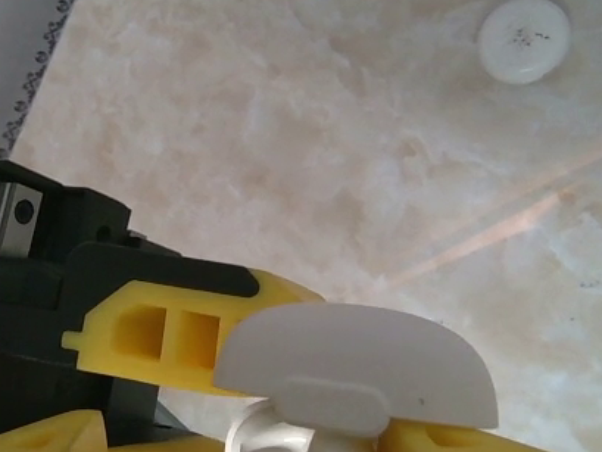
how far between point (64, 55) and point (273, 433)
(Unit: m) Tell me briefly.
0.538 metres or so.
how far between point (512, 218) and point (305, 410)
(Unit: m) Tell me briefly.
0.298 metres or so.
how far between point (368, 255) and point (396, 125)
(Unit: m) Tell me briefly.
0.088 metres or so.
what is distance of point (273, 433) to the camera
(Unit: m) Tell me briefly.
Estimated at 0.095 metres.
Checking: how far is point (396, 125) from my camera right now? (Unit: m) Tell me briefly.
Point (396, 125) sits about 0.391 metres away.
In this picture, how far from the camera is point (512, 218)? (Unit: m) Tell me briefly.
0.356 metres or so.
